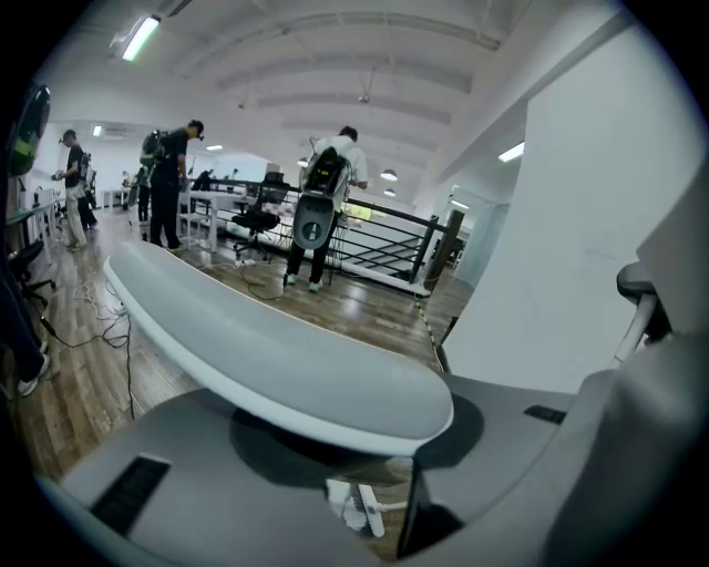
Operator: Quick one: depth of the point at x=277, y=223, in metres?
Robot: It's roughly 2.083 metres from the lens.
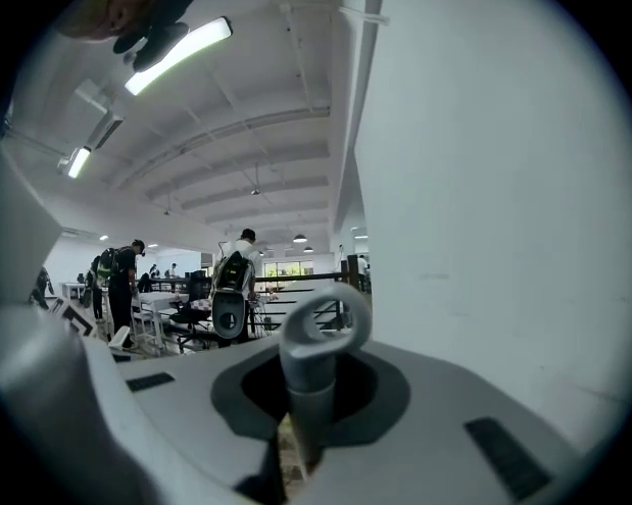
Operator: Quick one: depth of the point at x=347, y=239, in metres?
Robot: It's roughly 4.327 metres from the lens.
